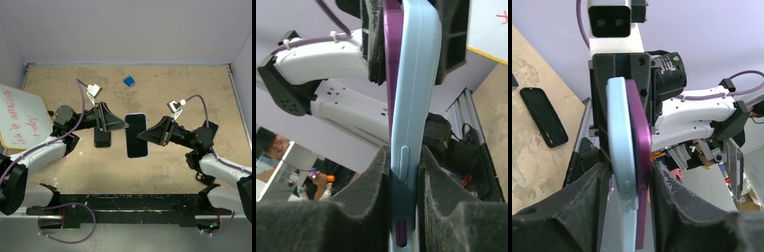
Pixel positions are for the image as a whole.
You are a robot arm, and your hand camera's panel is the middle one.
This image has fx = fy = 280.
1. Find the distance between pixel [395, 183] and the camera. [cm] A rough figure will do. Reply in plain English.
In camera coordinates, pixel [395, 183] has a depth of 11 cm.
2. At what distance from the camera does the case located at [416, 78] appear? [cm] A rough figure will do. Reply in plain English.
Measured from the camera, the case located at [416, 78] is 9 cm away.
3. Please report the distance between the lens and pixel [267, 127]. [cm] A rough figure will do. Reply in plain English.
Pixel [267, 127] lies at roughly 110 cm from the camera.
